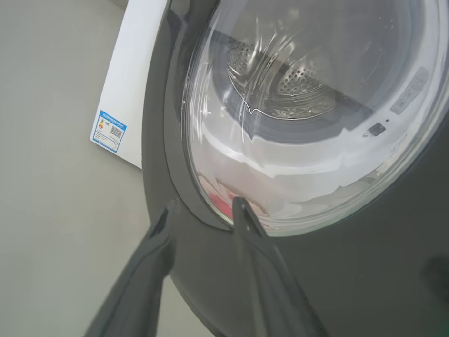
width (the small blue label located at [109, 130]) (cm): 8.2
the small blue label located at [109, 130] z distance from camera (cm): 63.3
